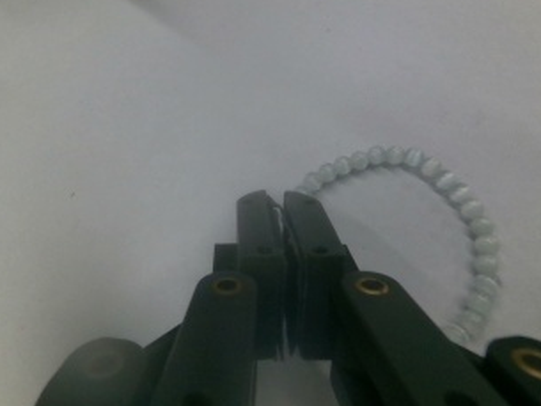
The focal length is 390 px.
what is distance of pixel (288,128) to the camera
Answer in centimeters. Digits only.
13.5
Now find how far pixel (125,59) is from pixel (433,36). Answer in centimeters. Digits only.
12.6
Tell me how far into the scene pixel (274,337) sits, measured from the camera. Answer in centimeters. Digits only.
7.6
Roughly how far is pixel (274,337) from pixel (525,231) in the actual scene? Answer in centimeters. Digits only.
8.3
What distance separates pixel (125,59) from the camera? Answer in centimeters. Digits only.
15.7
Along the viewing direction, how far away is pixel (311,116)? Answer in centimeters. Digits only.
13.8
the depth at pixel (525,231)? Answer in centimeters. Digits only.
11.4
